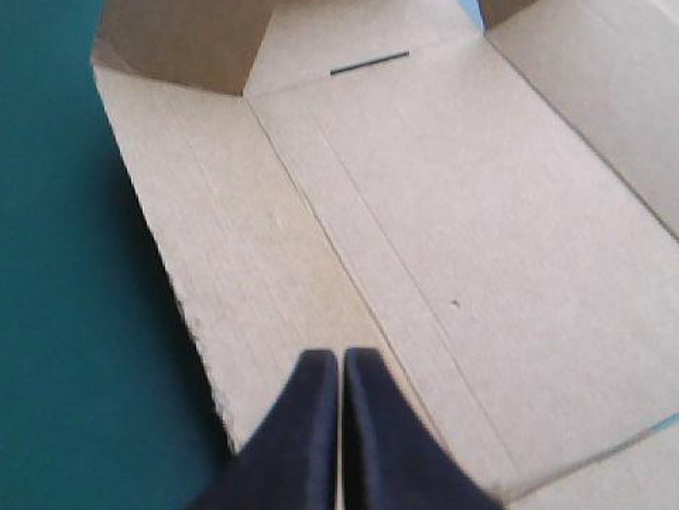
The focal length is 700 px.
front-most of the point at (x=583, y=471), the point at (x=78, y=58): point at (x=583, y=471)
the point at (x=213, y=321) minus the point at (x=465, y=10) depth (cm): -20.3
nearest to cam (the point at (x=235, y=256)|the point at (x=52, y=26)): point at (x=235, y=256)
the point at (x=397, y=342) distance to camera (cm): 34.0
